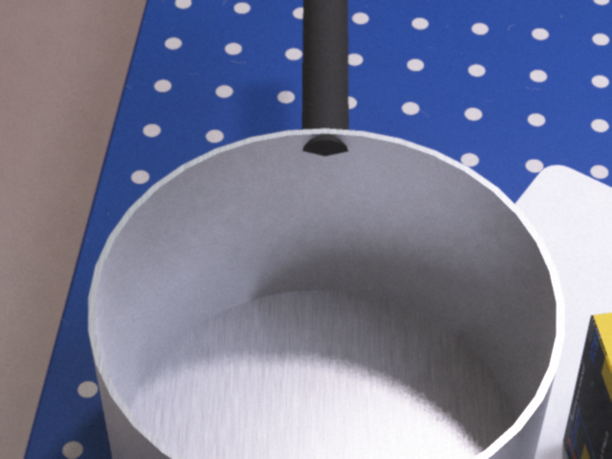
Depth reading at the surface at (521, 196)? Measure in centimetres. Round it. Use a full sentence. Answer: From the lens, the surface at (521, 196) is about 91 cm away.
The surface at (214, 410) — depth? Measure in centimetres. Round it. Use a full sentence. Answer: In camera coordinates, the surface at (214, 410) has a depth of 81 cm.
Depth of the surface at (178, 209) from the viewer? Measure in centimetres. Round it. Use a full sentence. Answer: From the lens, the surface at (178, 209) is about 78 cm away.
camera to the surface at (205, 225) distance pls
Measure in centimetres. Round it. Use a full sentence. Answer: Along the camera's viewing axis, the surface at (205, 225) is 80 cm out.
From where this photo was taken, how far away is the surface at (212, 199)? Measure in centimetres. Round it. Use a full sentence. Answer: The distance from the camera to the surface at (212, 199) is 79 cm.
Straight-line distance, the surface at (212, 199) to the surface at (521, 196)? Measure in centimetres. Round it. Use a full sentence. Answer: The straight-line distance between the surface at (212, 199) and the surface at (521, 196) is 20 cm.
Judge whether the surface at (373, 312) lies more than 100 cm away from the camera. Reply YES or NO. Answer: NO
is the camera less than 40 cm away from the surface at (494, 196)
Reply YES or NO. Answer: NO
